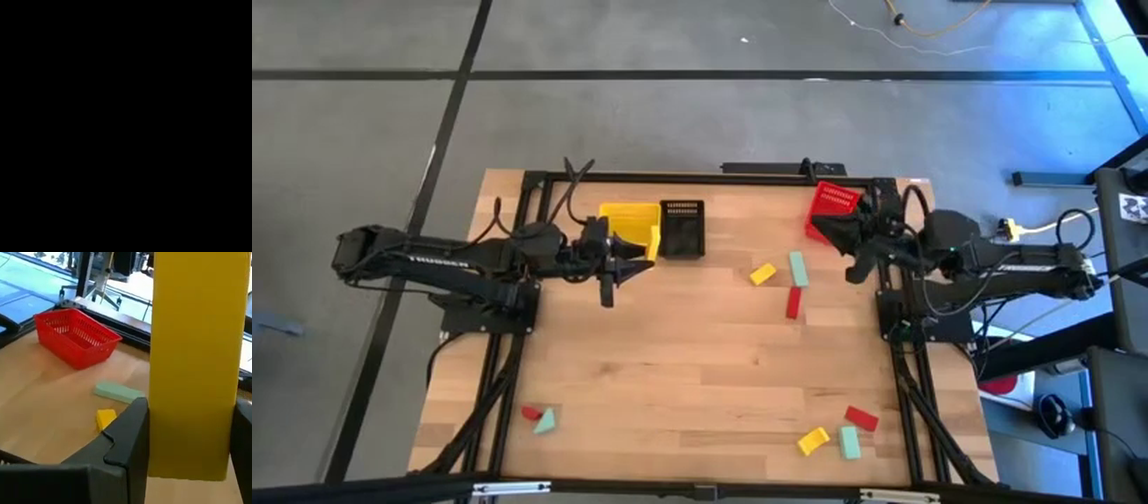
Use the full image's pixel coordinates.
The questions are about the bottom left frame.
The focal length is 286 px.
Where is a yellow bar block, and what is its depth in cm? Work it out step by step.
Position in the image: (197, 334)
Endpoints: (151, 339), (240, 344)
Span in pixels = √((240 − 151)² + (344 − 339)²) = 89 px
Actual span ≈ 2.9 cm
Distance from the camera = focal length × actual span ÷ span in pixels = 286 × 2.9 ÷ 89 = 9.3 cm
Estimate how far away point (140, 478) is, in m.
0.079
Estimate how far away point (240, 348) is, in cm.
9.2
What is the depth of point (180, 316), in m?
0.091
